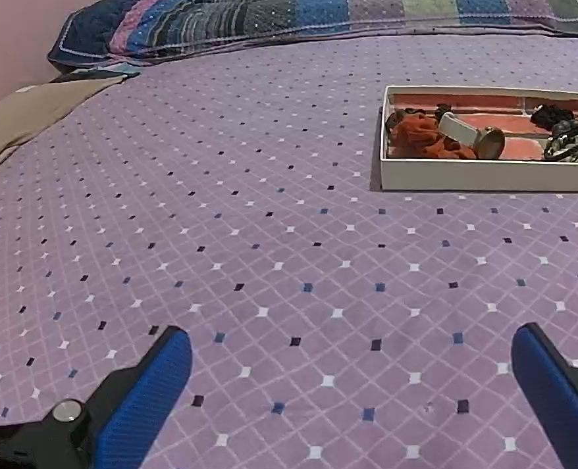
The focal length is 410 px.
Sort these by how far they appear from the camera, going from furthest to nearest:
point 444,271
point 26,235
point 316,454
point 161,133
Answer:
point 161,133 > point 26,235 > point 444,271 > point 316,454

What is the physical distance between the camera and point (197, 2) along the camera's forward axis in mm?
1427

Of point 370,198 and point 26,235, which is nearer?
point 370,198

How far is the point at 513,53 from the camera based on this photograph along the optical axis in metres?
0.807

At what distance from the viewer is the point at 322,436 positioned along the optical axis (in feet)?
0.675

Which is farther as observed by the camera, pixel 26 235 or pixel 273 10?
pixel 273 10

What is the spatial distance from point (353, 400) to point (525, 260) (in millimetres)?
177

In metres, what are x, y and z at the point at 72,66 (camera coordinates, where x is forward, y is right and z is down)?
(1.272, -0.834, -0.603)

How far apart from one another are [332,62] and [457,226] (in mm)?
668

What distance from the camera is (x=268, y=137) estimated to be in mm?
559

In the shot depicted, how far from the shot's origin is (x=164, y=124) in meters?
0.687

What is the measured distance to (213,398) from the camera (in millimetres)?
236

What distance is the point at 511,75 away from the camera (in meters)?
0.646

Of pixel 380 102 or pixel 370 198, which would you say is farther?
pixel 380 102

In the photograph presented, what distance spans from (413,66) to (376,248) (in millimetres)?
576

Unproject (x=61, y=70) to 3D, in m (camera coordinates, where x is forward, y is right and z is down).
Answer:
(1.275, -0.888, -0.594)

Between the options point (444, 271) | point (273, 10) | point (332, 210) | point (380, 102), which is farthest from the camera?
point (273, 10)

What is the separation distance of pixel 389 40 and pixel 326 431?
104.8 centimetres

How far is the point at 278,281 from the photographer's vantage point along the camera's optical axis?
0.313 metres

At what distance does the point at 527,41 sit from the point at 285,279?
3.467 ft

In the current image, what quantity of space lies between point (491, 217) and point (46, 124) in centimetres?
97.0

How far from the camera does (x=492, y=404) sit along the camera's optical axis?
7.68 inches

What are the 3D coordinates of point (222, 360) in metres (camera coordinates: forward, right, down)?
(0.259, -0.046, 0.084)
